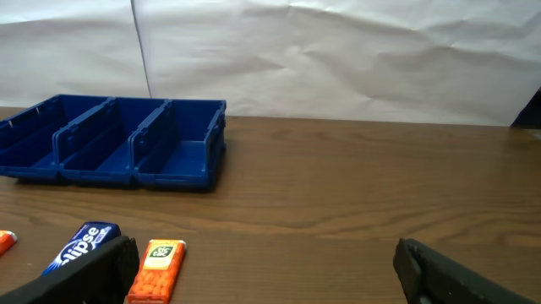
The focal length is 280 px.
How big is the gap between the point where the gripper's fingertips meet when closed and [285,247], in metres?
0.219

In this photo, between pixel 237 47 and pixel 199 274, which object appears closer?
pixel 199 274

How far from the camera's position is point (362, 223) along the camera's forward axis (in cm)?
33.9

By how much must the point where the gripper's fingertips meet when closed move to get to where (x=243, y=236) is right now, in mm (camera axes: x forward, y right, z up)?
(218, -30, -63)

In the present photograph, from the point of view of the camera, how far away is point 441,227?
13.23 inches

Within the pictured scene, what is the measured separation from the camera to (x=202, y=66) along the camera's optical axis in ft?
1.819

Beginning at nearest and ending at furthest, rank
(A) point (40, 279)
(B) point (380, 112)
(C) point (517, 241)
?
(A) point (40, 279) → (C) point (517, 241) → (B) point (380, 112)

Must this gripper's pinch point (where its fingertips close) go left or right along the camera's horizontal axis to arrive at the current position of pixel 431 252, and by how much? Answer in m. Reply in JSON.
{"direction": "right", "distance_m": 0.049}

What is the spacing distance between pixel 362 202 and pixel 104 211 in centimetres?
33.5

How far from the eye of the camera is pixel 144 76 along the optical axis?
1.870 ft

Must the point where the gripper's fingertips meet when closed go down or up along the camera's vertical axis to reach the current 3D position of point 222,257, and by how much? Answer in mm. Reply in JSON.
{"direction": "down", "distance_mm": 78}

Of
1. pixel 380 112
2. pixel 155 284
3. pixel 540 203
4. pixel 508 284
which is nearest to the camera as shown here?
pixel 155 284

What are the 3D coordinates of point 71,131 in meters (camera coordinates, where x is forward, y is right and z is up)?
(0.368, -0.264, 0.031)

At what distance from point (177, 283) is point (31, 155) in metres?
0.331

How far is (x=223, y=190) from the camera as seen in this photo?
38.9 centimetres

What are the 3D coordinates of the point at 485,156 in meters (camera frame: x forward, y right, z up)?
(0.483, 0.381, -0.003)

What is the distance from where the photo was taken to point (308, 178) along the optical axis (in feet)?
1.367

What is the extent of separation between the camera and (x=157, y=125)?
1.331 feet

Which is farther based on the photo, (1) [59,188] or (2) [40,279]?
(1) [59,188]

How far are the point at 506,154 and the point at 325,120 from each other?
1.091 ft

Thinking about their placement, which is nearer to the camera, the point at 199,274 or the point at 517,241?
the point at 199,274

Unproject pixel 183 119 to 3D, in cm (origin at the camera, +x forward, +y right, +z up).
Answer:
(48.0, -14.9, 6.1)

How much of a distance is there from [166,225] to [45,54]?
501 mm

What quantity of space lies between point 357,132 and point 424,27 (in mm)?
221

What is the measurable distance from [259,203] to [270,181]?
50 millimetres

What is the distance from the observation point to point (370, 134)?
545mm

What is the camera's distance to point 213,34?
0.522m
